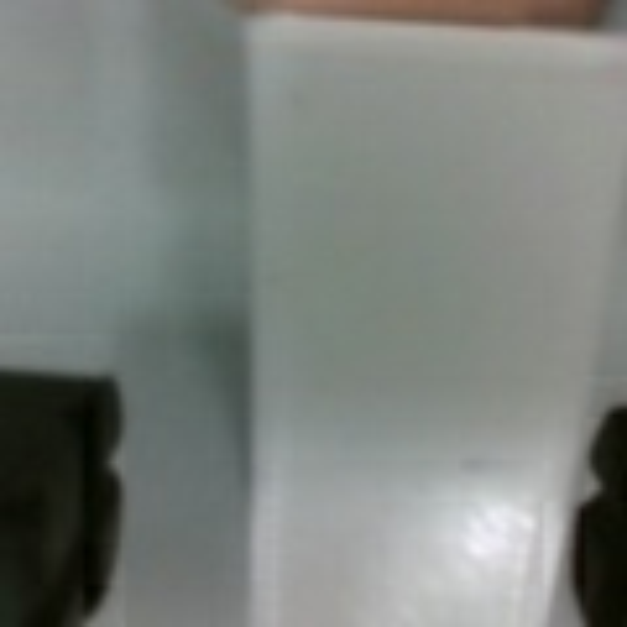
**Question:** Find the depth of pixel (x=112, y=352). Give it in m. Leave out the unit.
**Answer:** 0.088

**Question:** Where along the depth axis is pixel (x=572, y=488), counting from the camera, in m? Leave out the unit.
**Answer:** 0.081

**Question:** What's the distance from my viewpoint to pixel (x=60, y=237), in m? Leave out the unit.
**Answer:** 0.084

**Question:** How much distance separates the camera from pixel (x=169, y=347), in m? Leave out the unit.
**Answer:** 0.088

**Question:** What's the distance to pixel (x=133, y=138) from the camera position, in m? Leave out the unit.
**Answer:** 0.081

